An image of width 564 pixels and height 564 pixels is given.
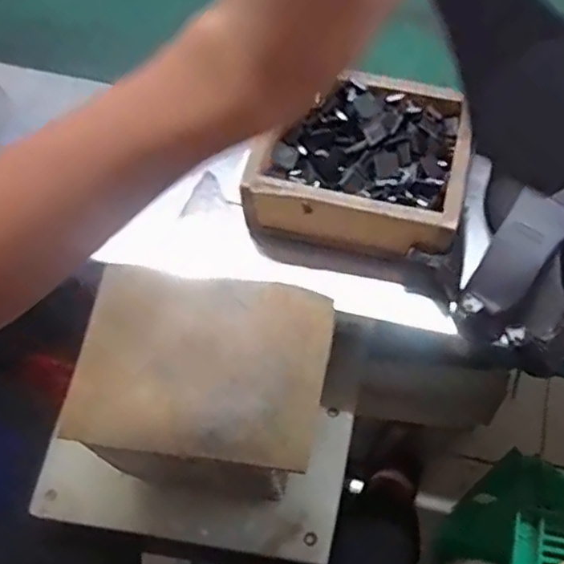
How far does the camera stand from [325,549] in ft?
1.85

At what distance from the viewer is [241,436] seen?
46.2 centimetres

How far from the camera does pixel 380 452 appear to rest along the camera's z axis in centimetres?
122.1

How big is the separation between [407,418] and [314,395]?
63.7 centimetres

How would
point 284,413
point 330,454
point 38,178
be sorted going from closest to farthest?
1. point 38,178
2. point 284,413
3. point 330,454

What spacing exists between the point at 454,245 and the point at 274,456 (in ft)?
0.73

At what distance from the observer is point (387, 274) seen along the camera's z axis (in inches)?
22.42

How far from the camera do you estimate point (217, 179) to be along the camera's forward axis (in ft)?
2.03

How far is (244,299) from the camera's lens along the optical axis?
49.6 cm

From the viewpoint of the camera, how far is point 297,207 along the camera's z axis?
53.4cm

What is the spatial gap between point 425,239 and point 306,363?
0.472 ft

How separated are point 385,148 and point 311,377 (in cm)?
21.6

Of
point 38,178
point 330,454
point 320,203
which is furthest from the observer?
point 330,454

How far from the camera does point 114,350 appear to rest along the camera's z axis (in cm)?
48.9

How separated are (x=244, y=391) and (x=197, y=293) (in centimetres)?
8.5

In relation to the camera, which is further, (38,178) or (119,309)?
(119,309)

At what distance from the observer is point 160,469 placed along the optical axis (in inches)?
21.83

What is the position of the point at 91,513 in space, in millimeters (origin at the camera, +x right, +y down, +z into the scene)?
(-180, 220, 594)

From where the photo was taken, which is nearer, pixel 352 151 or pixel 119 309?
pixel 119 309

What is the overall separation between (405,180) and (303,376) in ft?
0.64

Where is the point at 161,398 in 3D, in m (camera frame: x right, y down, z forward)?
(-0.088, 0.087, 0.473)

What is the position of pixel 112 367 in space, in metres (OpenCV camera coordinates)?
(-0.126, 0.065, 0.484)

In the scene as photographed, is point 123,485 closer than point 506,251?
No
